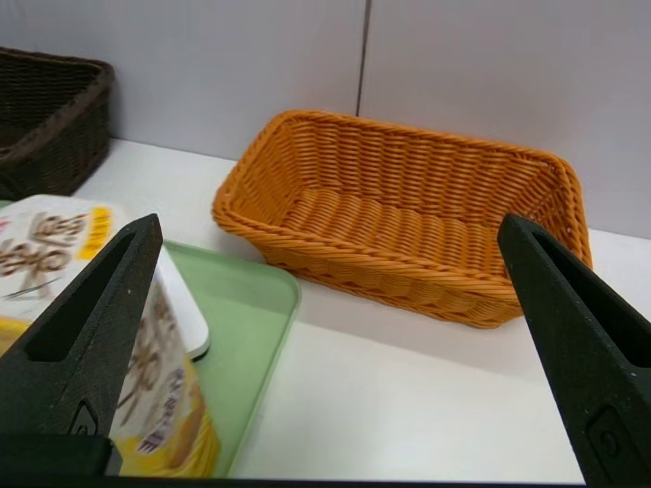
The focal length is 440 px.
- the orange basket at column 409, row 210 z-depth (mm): 487
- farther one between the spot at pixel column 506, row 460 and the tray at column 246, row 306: tray at column 246, row 306
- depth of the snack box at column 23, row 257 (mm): 141
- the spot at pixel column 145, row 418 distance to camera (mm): 184
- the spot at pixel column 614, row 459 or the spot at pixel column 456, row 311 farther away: spot at pixel column 456, row 311
